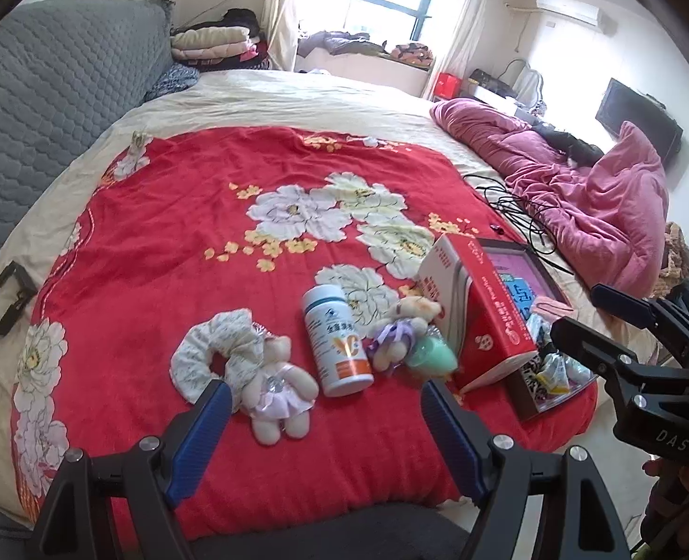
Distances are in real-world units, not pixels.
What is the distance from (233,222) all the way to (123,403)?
0.964 ft

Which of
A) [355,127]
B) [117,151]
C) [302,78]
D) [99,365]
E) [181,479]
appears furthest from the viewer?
[302,78]

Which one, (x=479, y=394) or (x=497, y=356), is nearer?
(x=497, y=356)

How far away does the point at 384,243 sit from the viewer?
0.44 metres

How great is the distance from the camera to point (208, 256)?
344 mm

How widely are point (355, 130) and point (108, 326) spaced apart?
2.660ft

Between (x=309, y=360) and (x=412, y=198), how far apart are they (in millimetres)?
414

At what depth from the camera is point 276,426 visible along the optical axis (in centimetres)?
22.3

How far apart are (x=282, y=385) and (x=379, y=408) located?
101mm

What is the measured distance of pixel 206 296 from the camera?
304mm

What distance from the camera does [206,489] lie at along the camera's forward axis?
0.18 m

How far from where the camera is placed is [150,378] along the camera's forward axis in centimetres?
22.5

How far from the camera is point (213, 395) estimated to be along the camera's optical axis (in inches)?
3.73

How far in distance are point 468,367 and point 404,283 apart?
5.82 inches

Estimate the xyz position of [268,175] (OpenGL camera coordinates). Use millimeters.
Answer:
(-141, 201, -513)

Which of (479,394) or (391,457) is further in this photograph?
(479,394)

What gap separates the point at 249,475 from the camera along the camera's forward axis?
19.7 cm

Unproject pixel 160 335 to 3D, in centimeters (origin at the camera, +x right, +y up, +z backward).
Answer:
(-19.2, -5.5, -25.6)

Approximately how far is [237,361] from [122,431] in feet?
0.46

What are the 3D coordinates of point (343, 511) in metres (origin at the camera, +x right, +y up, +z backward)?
(0.002, -0.213, -0.205)

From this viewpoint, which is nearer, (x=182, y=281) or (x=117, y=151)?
(x=182, y=281)

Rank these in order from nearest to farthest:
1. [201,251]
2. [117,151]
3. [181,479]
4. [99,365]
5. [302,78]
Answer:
[181,479], [99,365], [201,251], [117,151], [302,78]

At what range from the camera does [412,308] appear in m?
0.30
